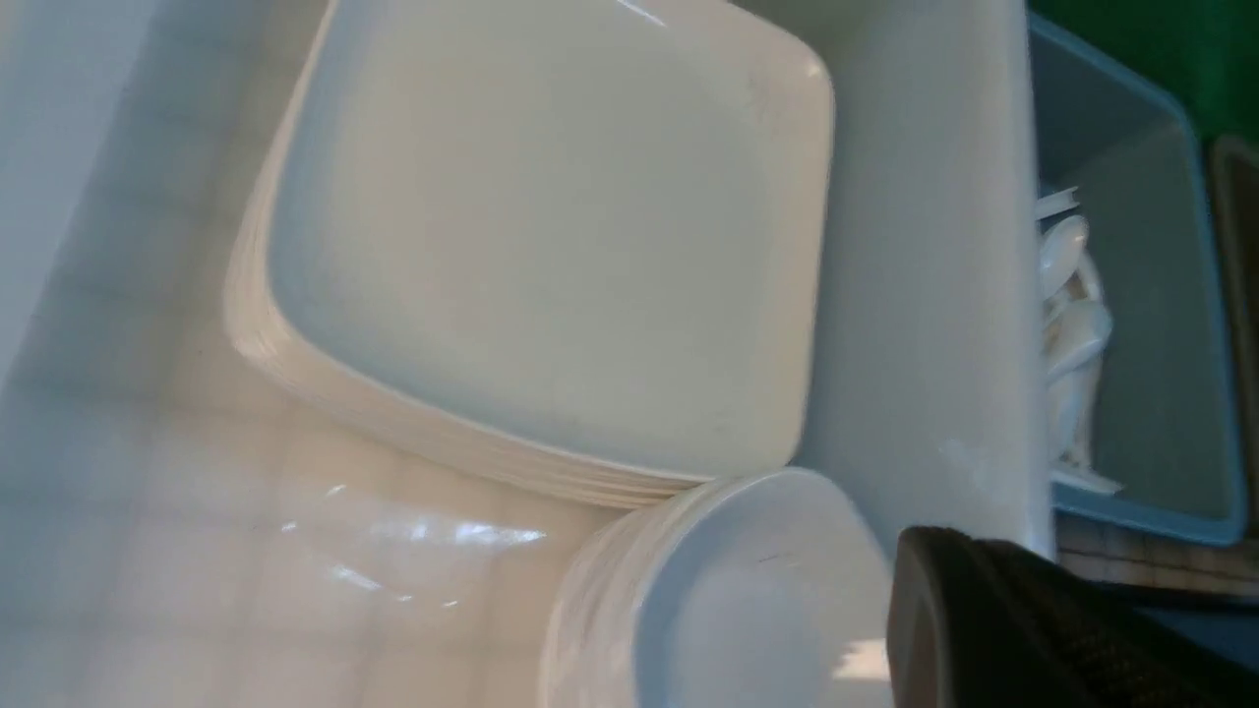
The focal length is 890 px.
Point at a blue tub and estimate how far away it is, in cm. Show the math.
Pixel: (1160, 343)
Edge pixels: (1128, 69), (1153, 533)
Apparent size = sqrt((1153 - 1128)^2 + (533 - 69)^2) = 465 px
True size ≈ 28.9 cm
Distance from the camera = focal length * true size / apparent size = 890 * 28.9 / 465 = 55.3 cm
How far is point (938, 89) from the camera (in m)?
0.426
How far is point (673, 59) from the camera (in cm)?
44.6
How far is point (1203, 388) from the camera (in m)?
0.555
